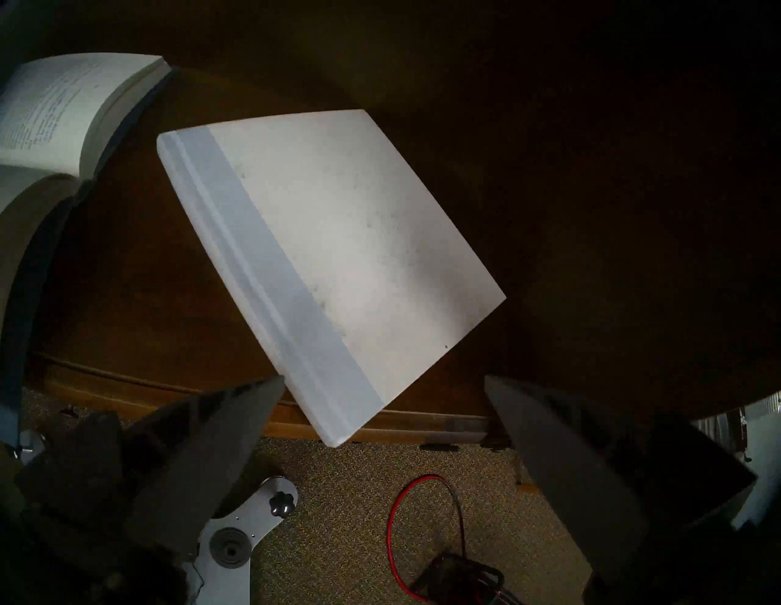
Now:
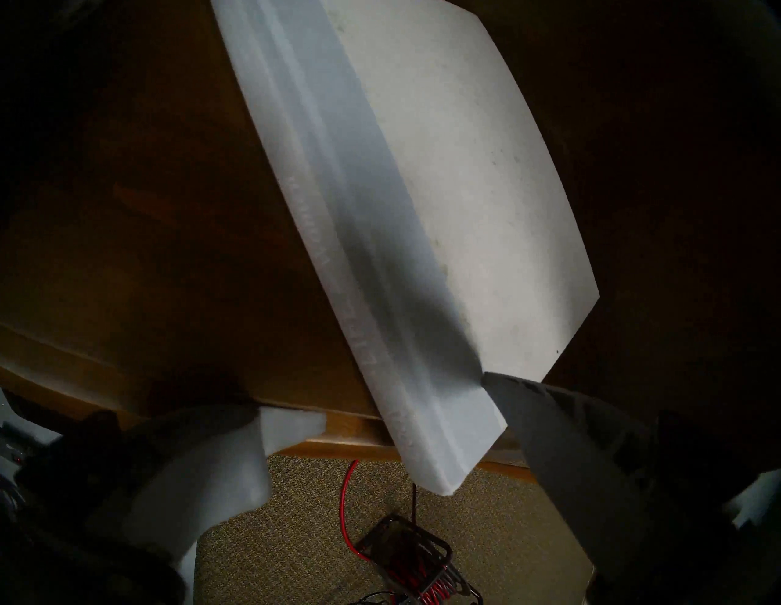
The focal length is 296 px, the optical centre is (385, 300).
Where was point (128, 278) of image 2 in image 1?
[146, 337]
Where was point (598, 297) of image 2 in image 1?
[504, 298]
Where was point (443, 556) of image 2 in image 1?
[496, 583]
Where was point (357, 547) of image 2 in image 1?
[411, 589]
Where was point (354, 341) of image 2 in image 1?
[267, 355]
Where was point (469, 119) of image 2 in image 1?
[343, 202]
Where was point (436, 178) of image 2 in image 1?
[312, 250]
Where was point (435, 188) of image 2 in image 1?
[311, 256]
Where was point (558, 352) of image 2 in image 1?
[447, 346]
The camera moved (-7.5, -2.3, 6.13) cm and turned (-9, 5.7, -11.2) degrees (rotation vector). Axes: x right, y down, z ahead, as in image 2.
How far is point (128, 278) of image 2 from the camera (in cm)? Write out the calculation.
Same point in image 1: (146, 337)
Lens distortion: too large to triangulate
Depth ~ 7.3 cm
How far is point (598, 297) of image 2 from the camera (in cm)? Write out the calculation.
Same point in image 1: (504, 298)
Lens distortion: too large to triangulate
Depth ~ 21.2 cm
